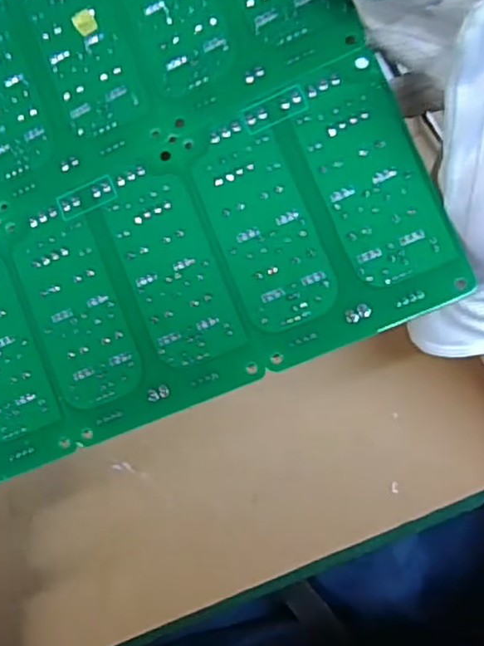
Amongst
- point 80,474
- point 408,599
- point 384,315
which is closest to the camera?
point 384,315

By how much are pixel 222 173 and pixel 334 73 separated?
0.05 m

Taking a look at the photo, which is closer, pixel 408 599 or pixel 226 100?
pixel 226 100

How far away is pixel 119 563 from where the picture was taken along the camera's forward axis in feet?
1.03

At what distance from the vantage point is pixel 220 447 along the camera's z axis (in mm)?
324

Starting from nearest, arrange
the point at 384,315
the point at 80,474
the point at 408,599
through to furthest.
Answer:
1. the point at 384,315
2. the point at 80,474
3. the point at 408,599

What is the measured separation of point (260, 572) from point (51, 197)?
0.22m

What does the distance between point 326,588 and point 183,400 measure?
0.952 ft

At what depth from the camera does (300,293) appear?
21.2 cm

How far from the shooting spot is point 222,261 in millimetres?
216

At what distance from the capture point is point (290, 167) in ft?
0.72

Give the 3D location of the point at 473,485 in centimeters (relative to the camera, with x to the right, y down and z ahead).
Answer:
(12.3, 8.9, 34.9)

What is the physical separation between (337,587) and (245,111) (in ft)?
1.13

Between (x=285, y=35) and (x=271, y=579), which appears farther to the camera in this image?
(x=271, y=579)

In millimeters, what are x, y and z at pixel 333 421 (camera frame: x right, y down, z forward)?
(48, 53, 336)

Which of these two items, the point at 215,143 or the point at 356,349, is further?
the point at 356,349

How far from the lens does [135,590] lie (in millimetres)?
316

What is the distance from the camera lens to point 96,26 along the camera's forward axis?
230 mm

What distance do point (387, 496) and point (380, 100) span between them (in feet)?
0.68

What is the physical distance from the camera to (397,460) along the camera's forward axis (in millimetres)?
340

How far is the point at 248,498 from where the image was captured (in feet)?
1.07

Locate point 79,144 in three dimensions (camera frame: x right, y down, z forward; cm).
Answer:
(-5.9, -6.4, 22.5)

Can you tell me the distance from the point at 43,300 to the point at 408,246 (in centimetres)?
12.4
